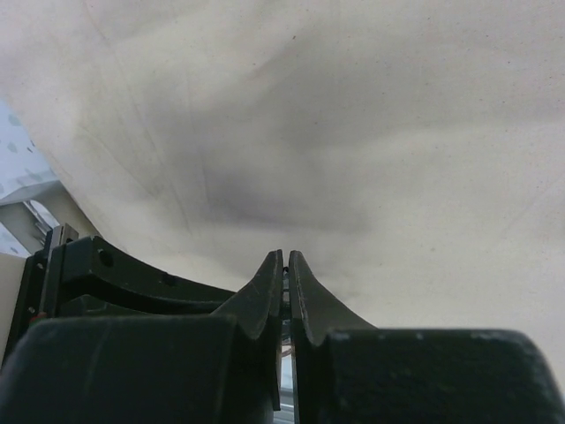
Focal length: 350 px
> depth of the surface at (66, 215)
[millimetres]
296 millimetres.
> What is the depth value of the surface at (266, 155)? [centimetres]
21.1 centimetres.
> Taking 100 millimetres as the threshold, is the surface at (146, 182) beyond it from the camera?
Yes.
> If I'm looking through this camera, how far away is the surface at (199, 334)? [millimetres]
33 millimetres.
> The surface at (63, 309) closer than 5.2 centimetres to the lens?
No.
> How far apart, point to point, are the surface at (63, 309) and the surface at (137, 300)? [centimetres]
2.8 centimetres.
